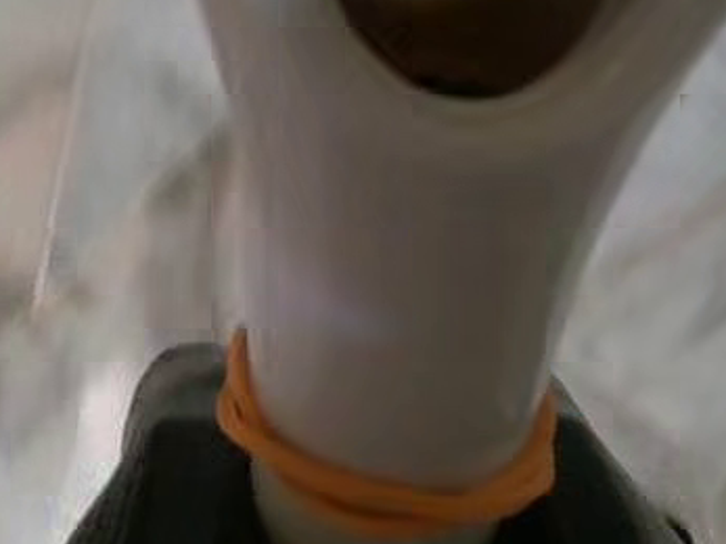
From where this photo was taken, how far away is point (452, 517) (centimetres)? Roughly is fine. 6
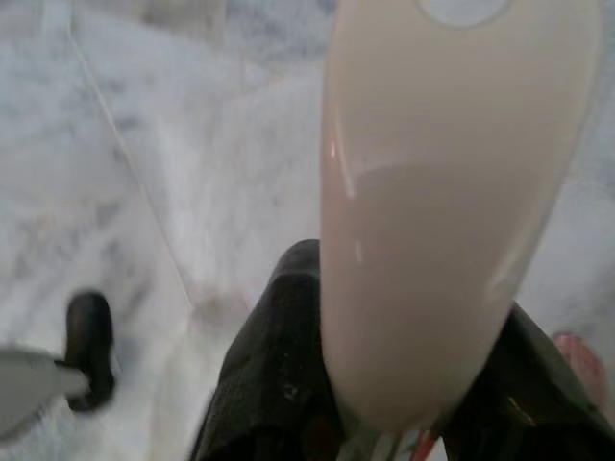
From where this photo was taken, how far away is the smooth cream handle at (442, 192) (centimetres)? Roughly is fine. 7
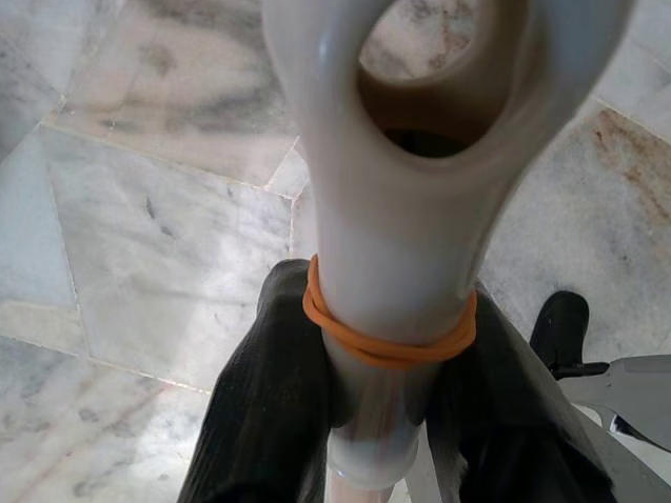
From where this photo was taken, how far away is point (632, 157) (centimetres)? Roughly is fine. 64
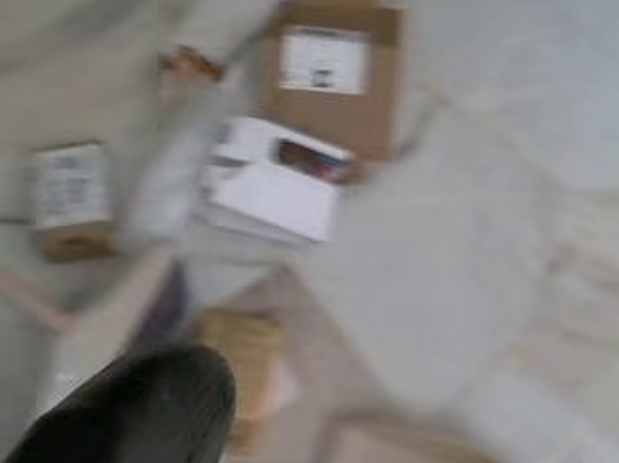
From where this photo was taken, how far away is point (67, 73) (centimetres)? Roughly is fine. 98
